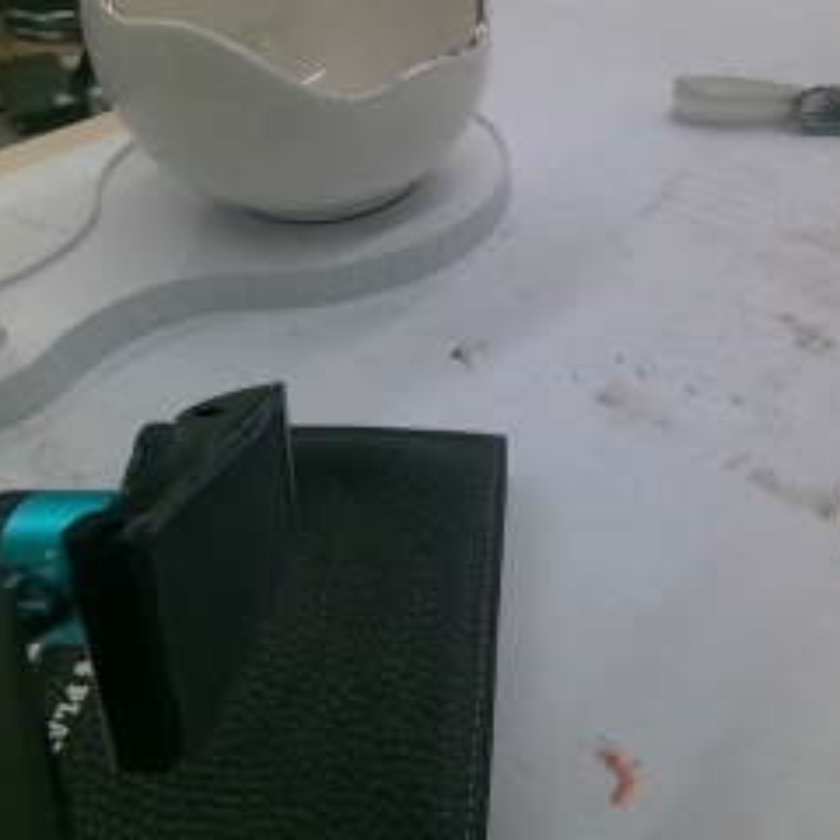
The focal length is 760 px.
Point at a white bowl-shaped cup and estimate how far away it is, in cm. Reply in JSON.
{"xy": [292, 99], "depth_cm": 22.8}
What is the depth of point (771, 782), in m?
0.155
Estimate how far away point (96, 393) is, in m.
0.240
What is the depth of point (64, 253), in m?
0.274
